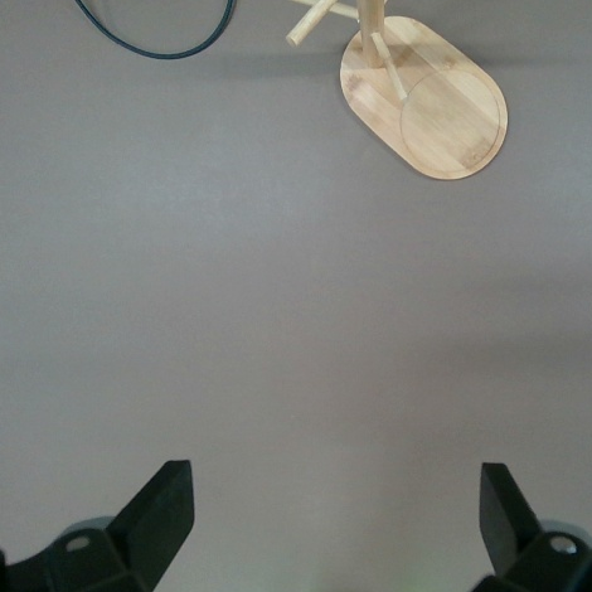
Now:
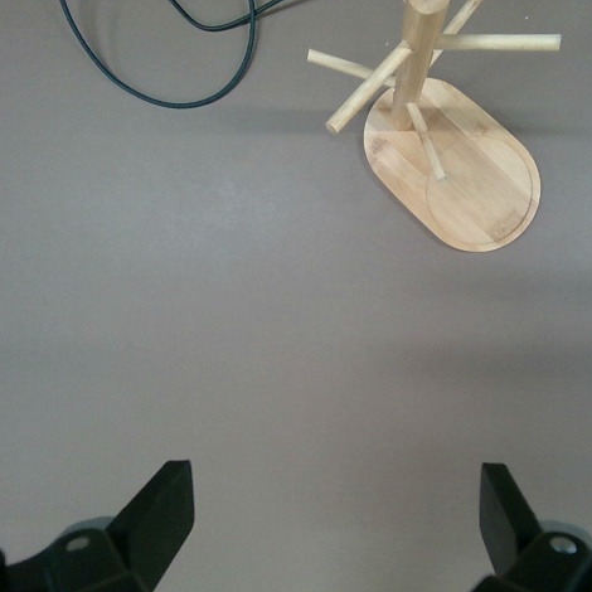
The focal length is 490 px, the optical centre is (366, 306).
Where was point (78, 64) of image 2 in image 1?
[75, 22]
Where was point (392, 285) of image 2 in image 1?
[373, 215]
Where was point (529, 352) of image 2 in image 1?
[504, 272]
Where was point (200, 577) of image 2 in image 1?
[213, 493]
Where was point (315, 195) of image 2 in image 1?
[298, 134]
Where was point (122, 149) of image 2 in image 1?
[120, 100]
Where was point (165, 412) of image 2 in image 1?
[173, 343]
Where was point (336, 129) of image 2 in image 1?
[296, 41]
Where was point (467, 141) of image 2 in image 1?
[437, 75]
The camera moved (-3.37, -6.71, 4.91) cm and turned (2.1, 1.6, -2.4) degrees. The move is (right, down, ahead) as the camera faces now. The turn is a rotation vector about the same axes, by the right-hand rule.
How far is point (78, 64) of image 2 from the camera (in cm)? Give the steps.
Same point in image 1: (75, 22)
Lens distortion: small
Corrected for the turn = (75, 22) rotated by (-2.1, -1.6, 2.4) degrees = (74, 29)
Disparity in y = 29 − 64 = -35 px
Pixels from centre = 29 − 306 = -277 px
Depth = (focal length × move down − pixels from centre × move ahead) ÷ disparity = (490 × (-6.71) − (-277) × 4.91) ÷ (-35) = (-3287.9 − (-1360.07)) ÷ (-35) = -1927.83 ÷ (-35) = 55.1 cm
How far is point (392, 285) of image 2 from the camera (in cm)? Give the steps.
Same point in image 1: (373, 215)
Lens distortion: small
Corrected for the turn = (373, 215) rotated by (-2.1, -1.6, 2.4) degrees = (363, 234)
Disparity in y = 234 − 285 = -51 px
Pixels from centre = 234 − 306 = -72 px
Depth = (focal length × move down − pixels from centre × move ahead) ÷ disparity = (490 × (-6.71) − (-72) × 4.91) ÷ (-51) = (-3287.9 − (-353.52)) ÷ (-51) = -2934.38 ÷ (-51) = 57.5 cm
